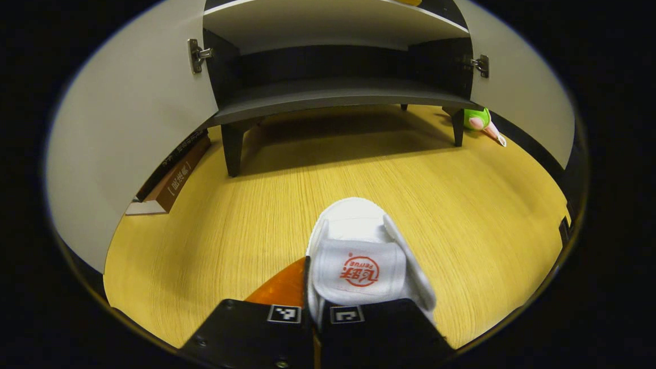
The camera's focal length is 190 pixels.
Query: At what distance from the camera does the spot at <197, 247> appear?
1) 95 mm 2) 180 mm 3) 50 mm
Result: 2
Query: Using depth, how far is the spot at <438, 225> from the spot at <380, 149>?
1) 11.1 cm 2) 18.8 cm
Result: 2
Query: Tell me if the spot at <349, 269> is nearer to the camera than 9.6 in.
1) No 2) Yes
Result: 2
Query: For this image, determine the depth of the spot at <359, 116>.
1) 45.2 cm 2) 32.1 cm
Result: 1
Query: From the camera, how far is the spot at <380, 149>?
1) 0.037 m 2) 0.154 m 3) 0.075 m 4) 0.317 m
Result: 4
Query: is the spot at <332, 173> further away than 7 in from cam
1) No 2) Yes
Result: 2
